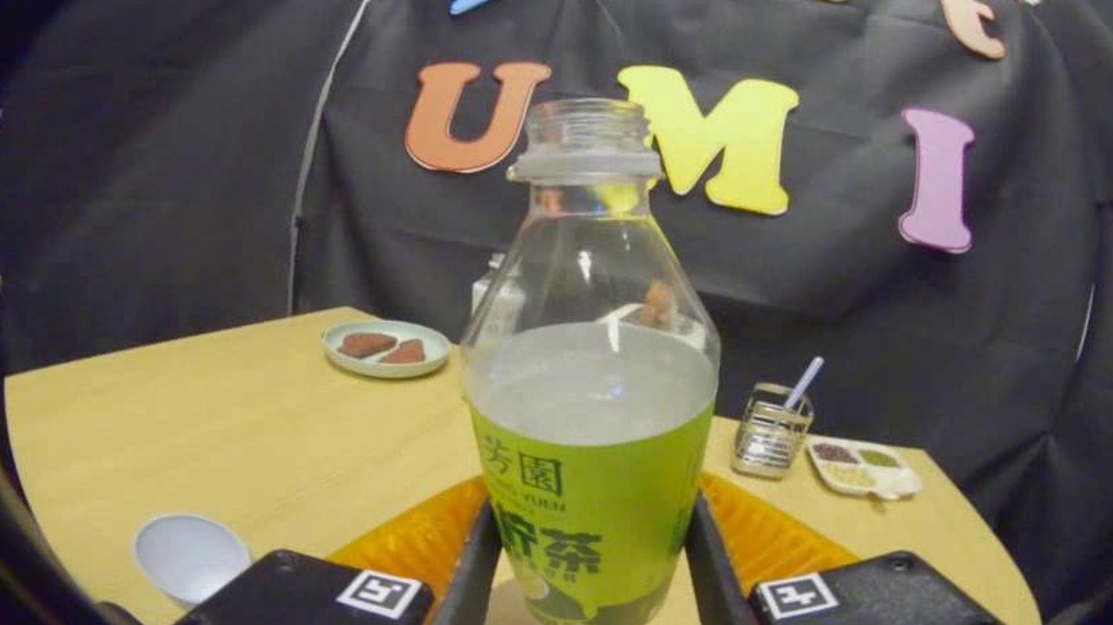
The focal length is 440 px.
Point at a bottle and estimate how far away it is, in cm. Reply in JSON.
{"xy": [590, 380], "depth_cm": 9.0}
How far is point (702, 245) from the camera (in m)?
0.700
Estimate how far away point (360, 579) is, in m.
0.063
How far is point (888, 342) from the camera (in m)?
0.599
